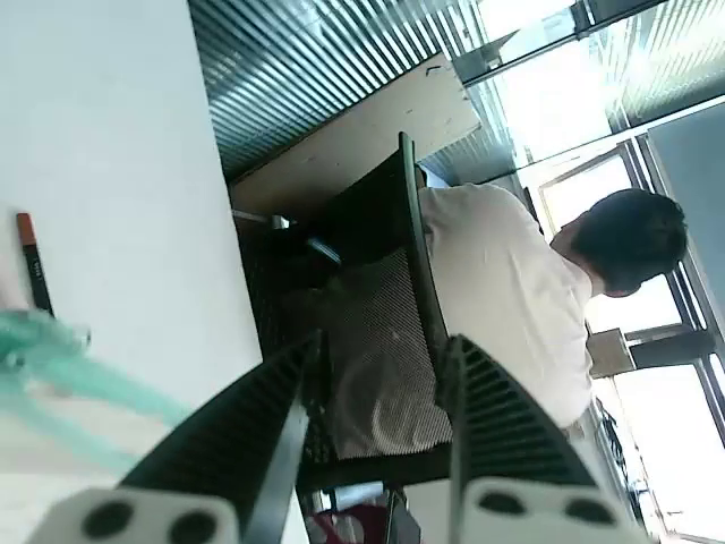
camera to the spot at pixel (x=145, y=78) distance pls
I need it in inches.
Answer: 21.7 inches
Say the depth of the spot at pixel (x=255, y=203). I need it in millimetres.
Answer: 1337 millimetres
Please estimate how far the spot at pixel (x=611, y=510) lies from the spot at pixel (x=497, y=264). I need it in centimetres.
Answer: 74.1 centimetres
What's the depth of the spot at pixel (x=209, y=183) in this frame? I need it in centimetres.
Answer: 59.3 centimetres
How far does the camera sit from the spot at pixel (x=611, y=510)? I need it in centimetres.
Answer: 7.4 centimetres
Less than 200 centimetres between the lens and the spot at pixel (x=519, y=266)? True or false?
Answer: True
